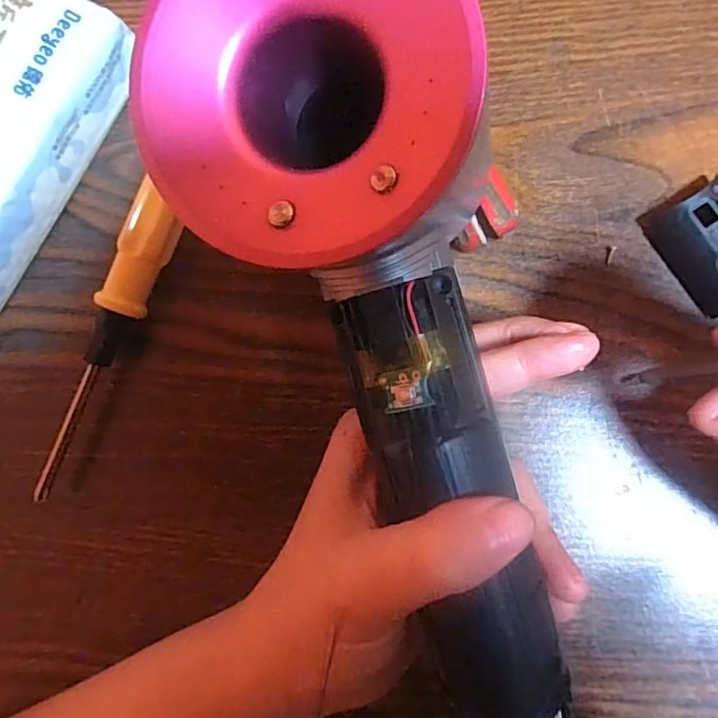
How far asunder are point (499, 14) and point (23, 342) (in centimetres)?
24.4

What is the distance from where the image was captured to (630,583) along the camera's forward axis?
0.715 feet

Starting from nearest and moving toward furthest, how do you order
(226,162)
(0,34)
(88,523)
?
1. (226,162)
2. (0,34)
3. (88,523)

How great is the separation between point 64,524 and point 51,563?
16mm

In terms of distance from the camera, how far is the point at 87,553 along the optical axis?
0.817ft

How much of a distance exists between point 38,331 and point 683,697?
0.941ft

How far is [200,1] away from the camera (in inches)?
4.65

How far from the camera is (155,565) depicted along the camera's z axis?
241 mm

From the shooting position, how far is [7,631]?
25.7 cm

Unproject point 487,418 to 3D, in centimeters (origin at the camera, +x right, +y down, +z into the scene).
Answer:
(3.4, 1.5, 15.2)

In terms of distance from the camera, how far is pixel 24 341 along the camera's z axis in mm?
253

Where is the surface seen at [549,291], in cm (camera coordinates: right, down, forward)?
(7.4, -2.7, 22.2)

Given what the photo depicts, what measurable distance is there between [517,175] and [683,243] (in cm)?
6.6

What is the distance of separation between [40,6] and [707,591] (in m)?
0.33

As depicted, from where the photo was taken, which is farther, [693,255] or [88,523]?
[88,523]

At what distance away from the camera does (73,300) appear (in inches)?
9.93

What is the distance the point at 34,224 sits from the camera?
0.23 meters

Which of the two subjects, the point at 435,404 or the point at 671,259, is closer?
the point at 435,404

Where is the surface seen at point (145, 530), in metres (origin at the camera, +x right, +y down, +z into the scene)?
(-0.086, 0.068, 0.245)

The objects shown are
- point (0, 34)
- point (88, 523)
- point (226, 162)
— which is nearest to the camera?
point (226, 162)

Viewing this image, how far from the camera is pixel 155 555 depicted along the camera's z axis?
24.2cm

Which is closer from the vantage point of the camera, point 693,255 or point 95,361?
point 693,255
